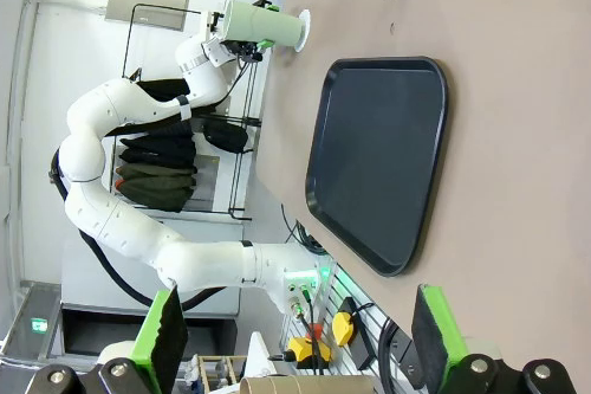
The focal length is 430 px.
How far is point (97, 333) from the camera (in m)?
4.865
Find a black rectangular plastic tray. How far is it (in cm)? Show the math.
Pixel: (382, 112)
Edges: (355, 253), (393, 59)
Apparent size = √((393 − 355)² + (253 − 59)²) = 198 px
True size ≈ 26.4 cm
Distance = focal length × true size ÷ apparent size = 430 × 26.4 ÷ 198 = 57.3 cm
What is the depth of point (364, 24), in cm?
63.2
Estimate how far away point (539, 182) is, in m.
0.315
